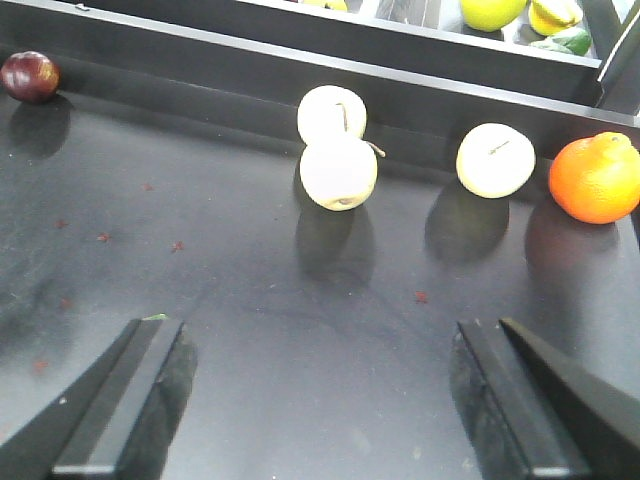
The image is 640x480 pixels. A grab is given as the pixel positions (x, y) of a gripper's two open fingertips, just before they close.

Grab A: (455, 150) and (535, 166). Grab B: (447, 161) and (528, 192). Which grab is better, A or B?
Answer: A

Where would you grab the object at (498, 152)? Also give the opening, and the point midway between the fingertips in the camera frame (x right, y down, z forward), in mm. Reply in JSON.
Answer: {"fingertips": [[455, 147], [534, 176]], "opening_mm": 90, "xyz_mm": [195, -70, 554]}

